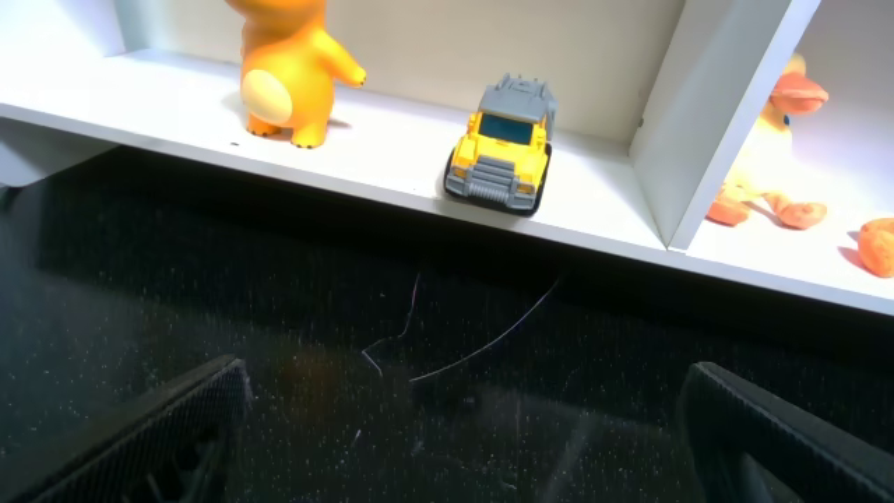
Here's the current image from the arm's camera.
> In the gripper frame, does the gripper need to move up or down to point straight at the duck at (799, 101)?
Up
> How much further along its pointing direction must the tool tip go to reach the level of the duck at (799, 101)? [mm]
274 mm
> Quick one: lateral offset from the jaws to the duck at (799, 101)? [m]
Right 0.236 m
